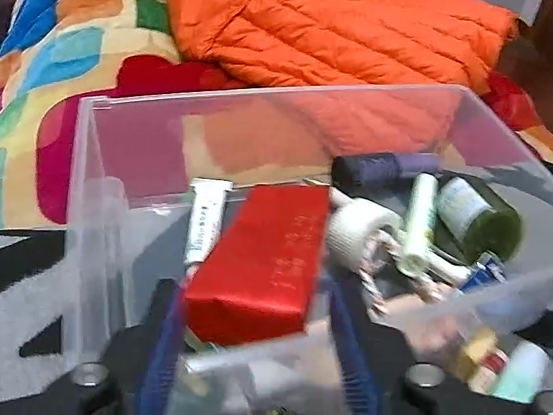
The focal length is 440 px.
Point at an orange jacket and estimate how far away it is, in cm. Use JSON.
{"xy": [352, 16], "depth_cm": 53.5}
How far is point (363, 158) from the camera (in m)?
0.284
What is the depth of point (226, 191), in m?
0.278
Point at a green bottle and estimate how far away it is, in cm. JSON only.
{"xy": [480, 220], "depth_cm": 22.1}
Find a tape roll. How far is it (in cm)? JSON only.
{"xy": [352, 226], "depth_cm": 22.9}
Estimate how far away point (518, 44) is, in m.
2.068
